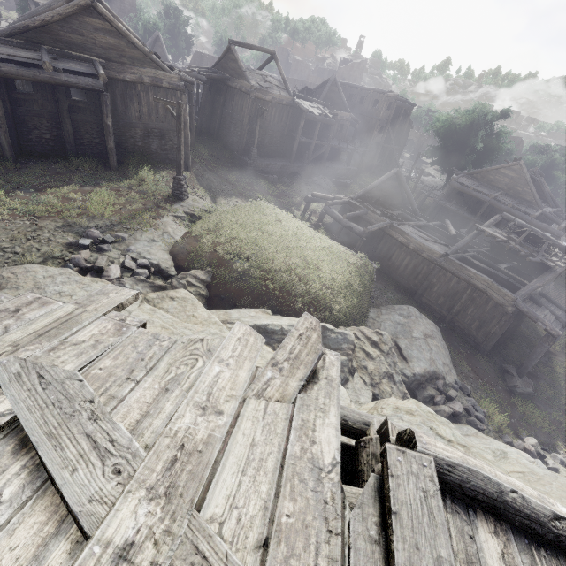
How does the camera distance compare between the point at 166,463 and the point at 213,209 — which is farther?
the point at 213,209

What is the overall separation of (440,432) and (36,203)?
17.2 meters

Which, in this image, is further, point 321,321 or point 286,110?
point 286,110

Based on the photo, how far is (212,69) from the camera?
30.5 meters

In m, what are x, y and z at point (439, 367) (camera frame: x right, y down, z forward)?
(7.42, 4.01, 13.45)

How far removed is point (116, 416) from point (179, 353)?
91cm

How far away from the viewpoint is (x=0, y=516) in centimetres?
166

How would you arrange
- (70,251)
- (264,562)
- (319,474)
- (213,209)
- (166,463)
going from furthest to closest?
1. (213,209)
2. (70,251)
3. (319,474)
4. (166,463)
5. (264,562)

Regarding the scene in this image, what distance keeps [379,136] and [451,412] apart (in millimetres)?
37234

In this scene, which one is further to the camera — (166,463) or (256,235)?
(256,235)

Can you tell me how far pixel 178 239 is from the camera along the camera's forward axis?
13.4 metres

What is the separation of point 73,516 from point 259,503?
1154 mm

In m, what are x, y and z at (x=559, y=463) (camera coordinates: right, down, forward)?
(11.58, 7.58, 11.86)

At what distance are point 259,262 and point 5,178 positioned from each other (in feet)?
42.6

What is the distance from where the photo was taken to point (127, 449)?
2074 millimetres

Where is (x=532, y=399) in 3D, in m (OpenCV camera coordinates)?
(13.44, 6.25, 15.22)

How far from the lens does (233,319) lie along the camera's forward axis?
10188 millimetres

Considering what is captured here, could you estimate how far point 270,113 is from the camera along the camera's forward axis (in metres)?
28.5

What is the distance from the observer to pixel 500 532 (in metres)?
2.26

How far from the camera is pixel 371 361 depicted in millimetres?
11320

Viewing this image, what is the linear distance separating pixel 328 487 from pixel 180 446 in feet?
3.93

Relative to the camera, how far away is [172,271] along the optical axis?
39.1 ft

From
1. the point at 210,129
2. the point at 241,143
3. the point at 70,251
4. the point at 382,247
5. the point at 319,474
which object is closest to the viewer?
the point at 319,474
